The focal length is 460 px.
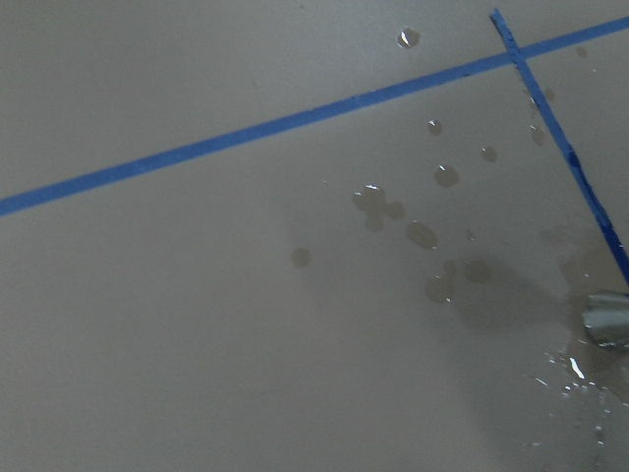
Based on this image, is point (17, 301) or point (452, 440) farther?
point (452, 440)

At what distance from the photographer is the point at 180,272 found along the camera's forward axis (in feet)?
0.884

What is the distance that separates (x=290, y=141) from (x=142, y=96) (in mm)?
97

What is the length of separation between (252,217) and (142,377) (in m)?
0.110

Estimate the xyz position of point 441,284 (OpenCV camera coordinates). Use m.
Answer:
(0.082, 0.030, 0.294)

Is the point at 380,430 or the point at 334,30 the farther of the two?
the point at 334,30

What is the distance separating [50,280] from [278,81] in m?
0.187

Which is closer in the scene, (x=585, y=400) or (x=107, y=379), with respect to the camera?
(x=107, y=379)

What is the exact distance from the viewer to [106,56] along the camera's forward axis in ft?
0.958

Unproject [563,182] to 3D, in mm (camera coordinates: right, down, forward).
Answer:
(178, -40, 326)

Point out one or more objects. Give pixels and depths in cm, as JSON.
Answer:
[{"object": "jigger", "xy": [609, 321], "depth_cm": 30.4}]

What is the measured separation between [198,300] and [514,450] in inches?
8.36

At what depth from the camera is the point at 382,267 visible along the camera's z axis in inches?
11.43

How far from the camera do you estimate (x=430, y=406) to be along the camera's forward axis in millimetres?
276

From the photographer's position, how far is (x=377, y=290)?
0.940 feet

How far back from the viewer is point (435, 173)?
31.1 centimetres

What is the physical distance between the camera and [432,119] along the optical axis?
1.052ft

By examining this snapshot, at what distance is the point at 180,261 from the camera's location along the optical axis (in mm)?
271
